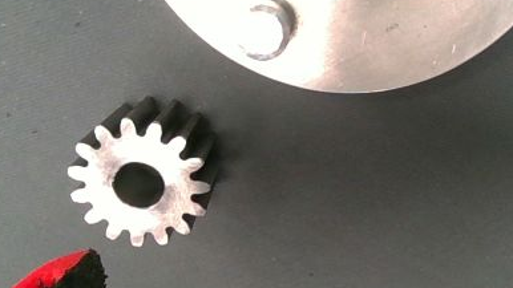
Suppose a robot labels objects in order along a horizontal pass, and the gear gets a later label than the round silver disc. Did it start at the right or left? Answer in JSON. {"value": "right"}
To slide the round silver disc toward the gear, which way do I push it, left or right, from the camera's view? Answer in JSON. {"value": "left"}
Taking image rows numbered from the top, is the row of the round silver disc minus the row of the gear negative or positive? Answer in JSON. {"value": "negative"}
